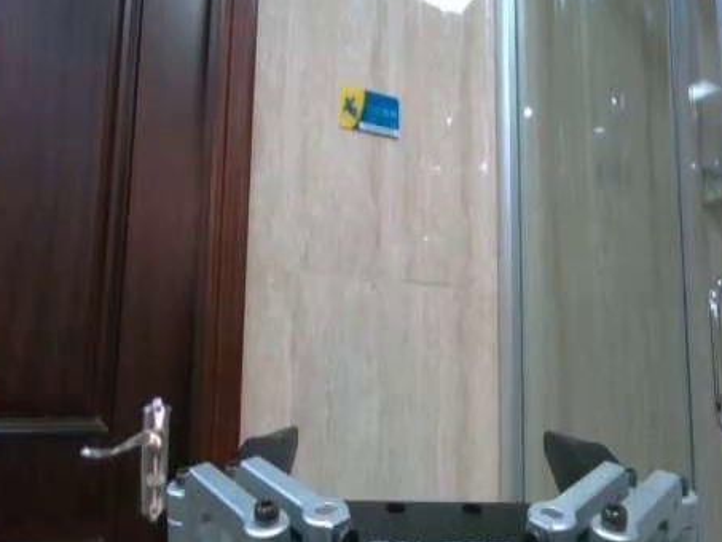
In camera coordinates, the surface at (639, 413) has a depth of 30.0 inches.
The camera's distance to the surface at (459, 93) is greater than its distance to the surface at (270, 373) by 7.4 inches.
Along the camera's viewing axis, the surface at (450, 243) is 40.6 inches out.
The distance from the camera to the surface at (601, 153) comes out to 35.2 inches.
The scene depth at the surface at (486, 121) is 43.1 inches.
